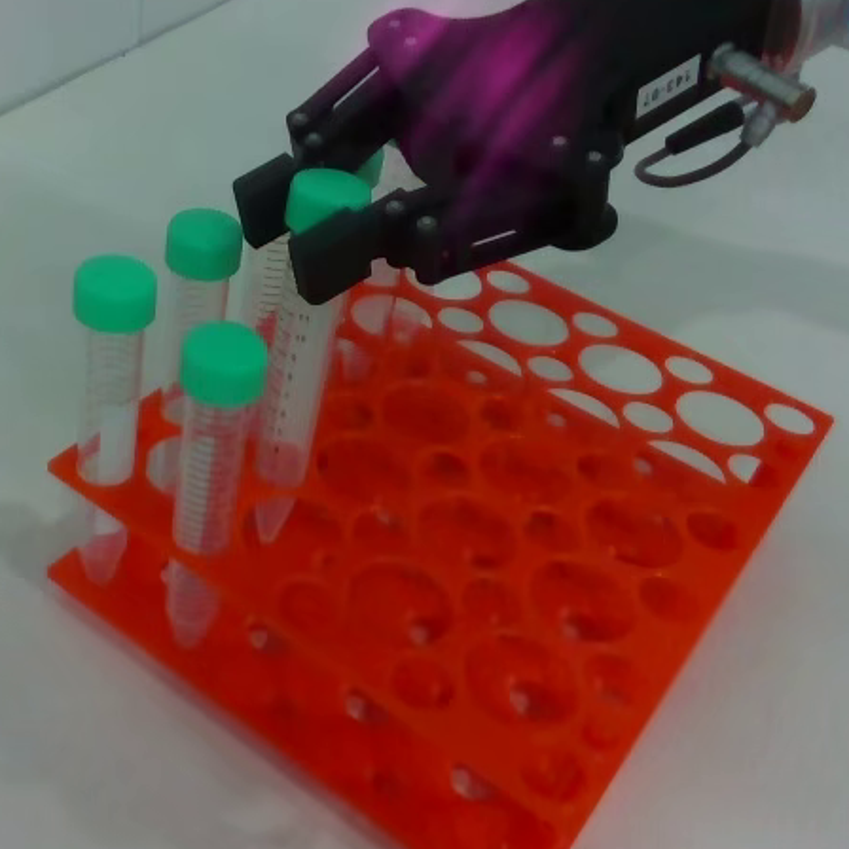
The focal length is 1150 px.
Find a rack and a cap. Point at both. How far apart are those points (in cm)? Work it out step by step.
Rack: pixel (552, 616), depth: about 32.9 cm
Cap: pixel (325, 196), depth: about 27.6 cm
Offset across the image: about 12.8 cm
Depth offset = 32.9 - 27.6 = 5.3 cm
Total distance = sqrt(offset across the image^2 + depth offset^2) = sqrt(12.8^2 + 5.3^2) = 13.9 cm
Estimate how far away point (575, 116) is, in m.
0.265
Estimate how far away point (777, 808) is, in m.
0.334
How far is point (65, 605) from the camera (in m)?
0.351
